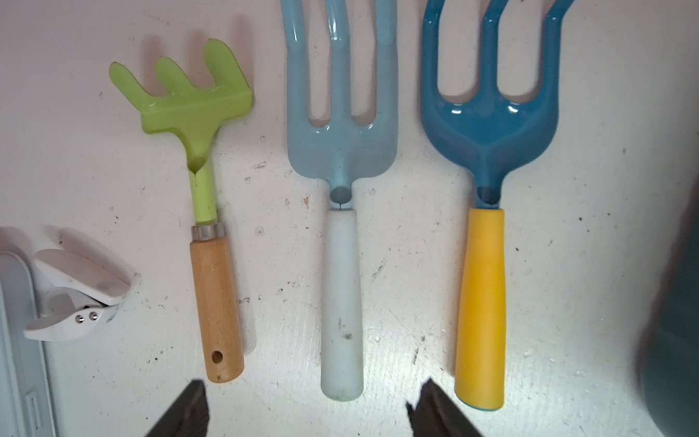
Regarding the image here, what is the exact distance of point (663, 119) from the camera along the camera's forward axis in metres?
0.204

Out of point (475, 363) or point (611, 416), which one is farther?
point (611, 416)

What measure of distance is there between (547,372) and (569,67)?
16.1 cm

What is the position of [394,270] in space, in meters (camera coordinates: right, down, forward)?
(0.025, 0.029, 0.216)

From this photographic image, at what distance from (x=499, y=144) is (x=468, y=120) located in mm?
20

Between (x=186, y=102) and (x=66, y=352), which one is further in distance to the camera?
(x=66, y=352)

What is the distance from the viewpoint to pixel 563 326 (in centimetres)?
21.8

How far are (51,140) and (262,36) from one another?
6.13 inches

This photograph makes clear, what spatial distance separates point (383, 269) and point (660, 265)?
14.9 centimetres

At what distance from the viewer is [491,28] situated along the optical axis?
7.69 inches

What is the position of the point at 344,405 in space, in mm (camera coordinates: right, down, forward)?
(-5, 110, 226)

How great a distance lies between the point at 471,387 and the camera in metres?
0.203

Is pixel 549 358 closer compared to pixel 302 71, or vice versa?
pixel 302 71

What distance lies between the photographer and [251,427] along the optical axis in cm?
22.9

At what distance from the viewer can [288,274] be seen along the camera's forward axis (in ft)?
0.710

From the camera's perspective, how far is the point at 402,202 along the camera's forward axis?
21.1 centimetres

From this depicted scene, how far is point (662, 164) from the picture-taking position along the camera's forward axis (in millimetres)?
207

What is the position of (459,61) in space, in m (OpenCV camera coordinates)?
(0.060, -0.082, 0.201)

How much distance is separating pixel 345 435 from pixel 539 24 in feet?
0.829

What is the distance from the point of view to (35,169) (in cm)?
21.0

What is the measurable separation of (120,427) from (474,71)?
1.031 ft
